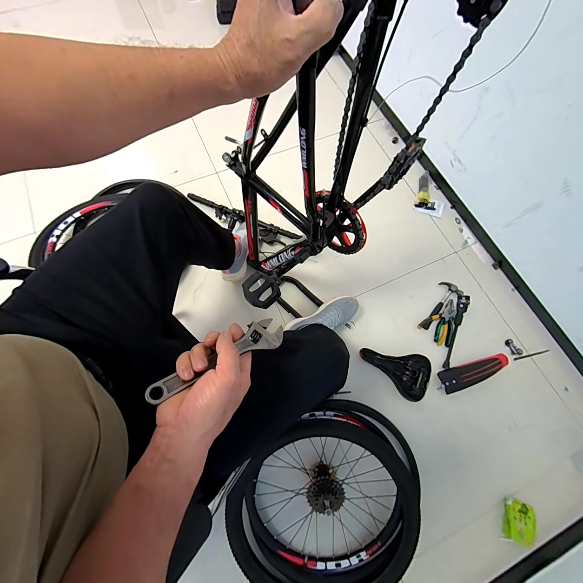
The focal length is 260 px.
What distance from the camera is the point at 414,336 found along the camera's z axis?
967 millimetres

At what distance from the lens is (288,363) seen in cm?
51.2

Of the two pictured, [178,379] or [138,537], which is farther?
[178,379]

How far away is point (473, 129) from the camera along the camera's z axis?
98.5cm

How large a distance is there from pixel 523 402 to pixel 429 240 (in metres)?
0.68

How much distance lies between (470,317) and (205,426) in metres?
1.06

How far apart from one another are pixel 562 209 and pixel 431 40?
0.80m

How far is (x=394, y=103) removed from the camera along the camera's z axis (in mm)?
1227

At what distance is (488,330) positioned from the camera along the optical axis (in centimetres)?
98.8

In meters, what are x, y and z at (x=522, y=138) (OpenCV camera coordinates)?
(0.743, -0.493, 0.846)

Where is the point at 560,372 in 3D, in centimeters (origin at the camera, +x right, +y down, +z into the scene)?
(97.1, 29.3, 94.8)

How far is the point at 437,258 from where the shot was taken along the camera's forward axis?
1.09 meters

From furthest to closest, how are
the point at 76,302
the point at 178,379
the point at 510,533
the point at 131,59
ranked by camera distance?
the point at 510,533, the point at 76,302, the point at 178,379, the point at 131,59

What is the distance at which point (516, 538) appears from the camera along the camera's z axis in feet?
2.45

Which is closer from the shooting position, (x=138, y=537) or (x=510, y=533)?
(x=138, y=537)

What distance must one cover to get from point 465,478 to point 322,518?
46.2 cm

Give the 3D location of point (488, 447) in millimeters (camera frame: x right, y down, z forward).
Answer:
(635, 501, 847)

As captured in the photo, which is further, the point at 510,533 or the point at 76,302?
the point at 510,533

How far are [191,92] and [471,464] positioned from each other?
1138 millimetres

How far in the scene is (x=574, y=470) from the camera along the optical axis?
83.7 centimetres

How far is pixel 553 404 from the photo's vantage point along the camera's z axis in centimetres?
90.7

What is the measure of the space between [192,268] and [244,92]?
2.873ft

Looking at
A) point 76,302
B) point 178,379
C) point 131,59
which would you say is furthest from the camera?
point 76,302
